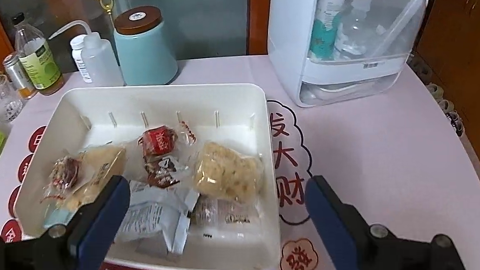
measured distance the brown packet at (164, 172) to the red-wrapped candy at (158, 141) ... 7 centimetres
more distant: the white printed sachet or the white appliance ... the white appliance
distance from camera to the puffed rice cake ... 28 centimetres
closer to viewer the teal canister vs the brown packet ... the brown packet
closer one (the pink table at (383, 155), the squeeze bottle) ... the pink table
